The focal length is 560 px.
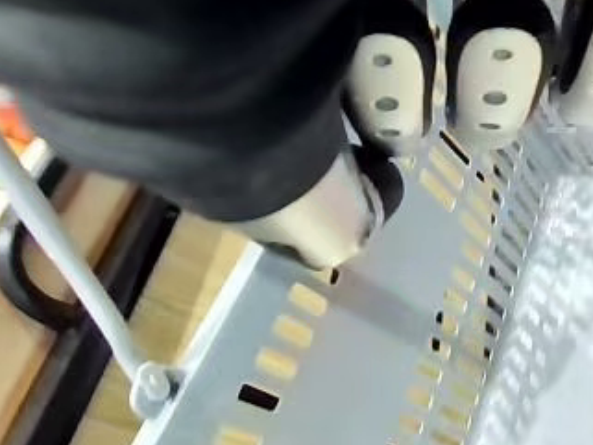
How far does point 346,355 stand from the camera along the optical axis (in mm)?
216

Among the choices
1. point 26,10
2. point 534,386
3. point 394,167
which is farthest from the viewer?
point 534,386

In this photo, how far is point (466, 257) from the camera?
282 millimetres

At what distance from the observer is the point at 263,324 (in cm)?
17.8

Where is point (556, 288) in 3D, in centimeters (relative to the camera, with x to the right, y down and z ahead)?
(15.2, 4.0, 31.4)

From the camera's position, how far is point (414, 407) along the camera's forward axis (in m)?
0.262

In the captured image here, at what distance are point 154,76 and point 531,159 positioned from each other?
0.996 feet

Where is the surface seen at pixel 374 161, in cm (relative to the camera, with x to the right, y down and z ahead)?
(1.7, -1.3, 12.0)

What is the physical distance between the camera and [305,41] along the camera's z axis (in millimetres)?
65

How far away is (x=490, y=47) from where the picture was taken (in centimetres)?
8.8

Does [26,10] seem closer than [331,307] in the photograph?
Yes

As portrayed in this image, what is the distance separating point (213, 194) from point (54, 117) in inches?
0.88

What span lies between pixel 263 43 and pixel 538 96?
6.4 centimetres

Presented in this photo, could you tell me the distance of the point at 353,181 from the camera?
10.6cm

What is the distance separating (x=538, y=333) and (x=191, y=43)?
1.000 feet

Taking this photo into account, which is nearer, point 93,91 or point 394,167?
point 93,91

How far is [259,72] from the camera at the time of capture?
0.064 m

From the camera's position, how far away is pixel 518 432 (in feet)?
0.964

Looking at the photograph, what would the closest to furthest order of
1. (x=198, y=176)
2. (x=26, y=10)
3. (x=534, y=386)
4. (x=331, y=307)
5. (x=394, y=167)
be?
(x=26, y=10) < (x=198, y=176) < (x=394, y=167) < (x=331, y=307) < (x=534, y=386)

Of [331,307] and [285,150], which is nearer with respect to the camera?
[285,150]

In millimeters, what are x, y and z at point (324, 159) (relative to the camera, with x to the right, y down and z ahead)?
(4, -10, 87)

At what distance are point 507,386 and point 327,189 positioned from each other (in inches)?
10.15

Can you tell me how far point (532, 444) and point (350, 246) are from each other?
0.229m
